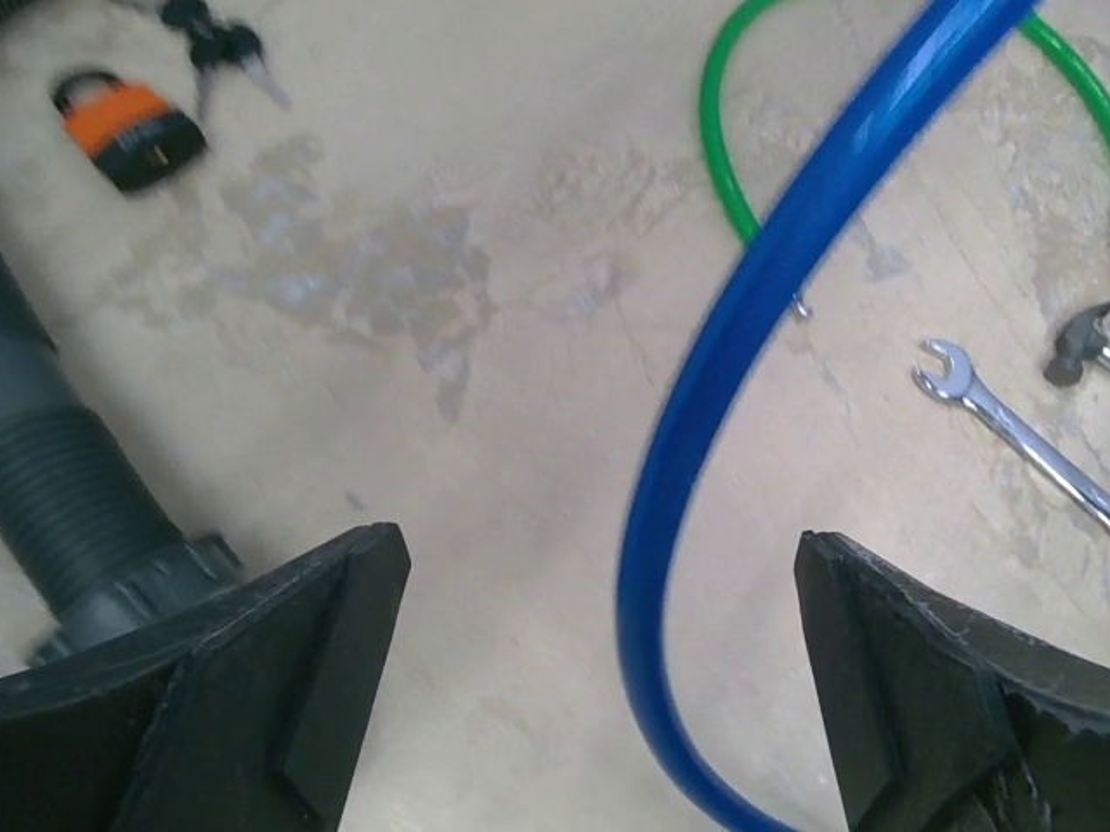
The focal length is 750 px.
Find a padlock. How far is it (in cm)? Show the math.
Pixel: (137, 137)
Endpoints: (90, 157), (155, 92)
Apparent span = sqrt((155 - 90)^2 + (157 - 92)^2) = 92 px
Physical span: about 4.3 cm
Depth = focal length * physical span / apparent span = 750 * 4.3 / 92 = 35.1 cm
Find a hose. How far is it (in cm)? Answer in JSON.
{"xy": [673, 455], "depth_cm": 14.3}
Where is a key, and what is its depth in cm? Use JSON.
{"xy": [245, 44], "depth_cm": 38.4}
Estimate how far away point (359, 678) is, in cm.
12.5
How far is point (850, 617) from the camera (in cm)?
11.3
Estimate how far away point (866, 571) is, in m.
0.113
